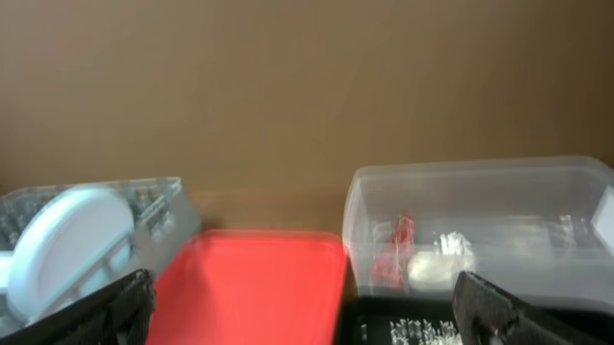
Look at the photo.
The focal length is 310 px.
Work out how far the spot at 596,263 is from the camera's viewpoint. 288 millimetres
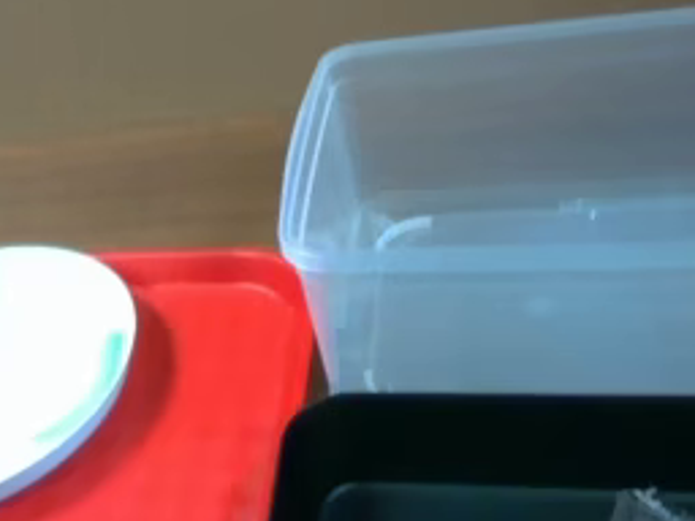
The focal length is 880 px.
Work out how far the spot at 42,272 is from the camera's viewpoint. 468 millimetres
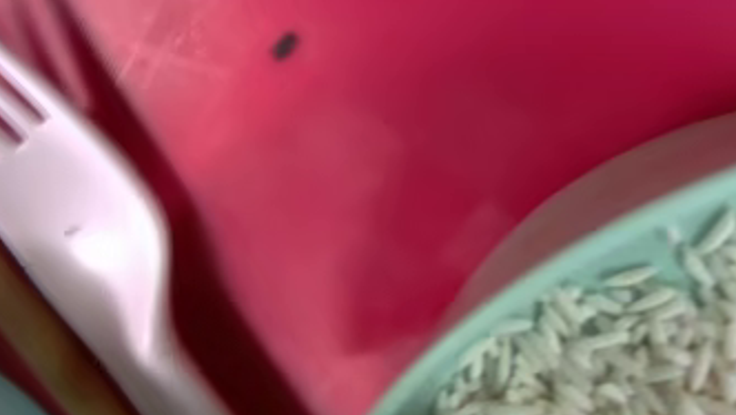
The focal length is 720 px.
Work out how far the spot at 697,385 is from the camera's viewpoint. 90 millimetres
